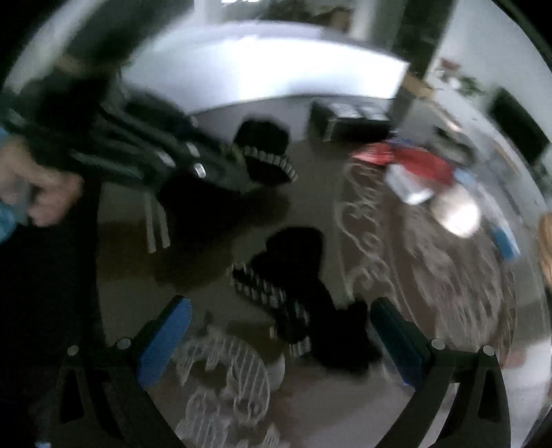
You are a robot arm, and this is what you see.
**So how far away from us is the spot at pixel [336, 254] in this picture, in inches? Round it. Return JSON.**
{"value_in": 6}

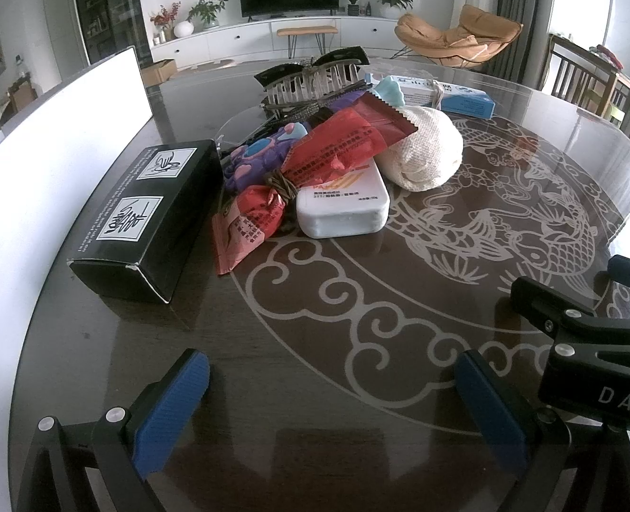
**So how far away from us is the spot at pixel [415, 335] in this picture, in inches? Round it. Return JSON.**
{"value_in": 5}

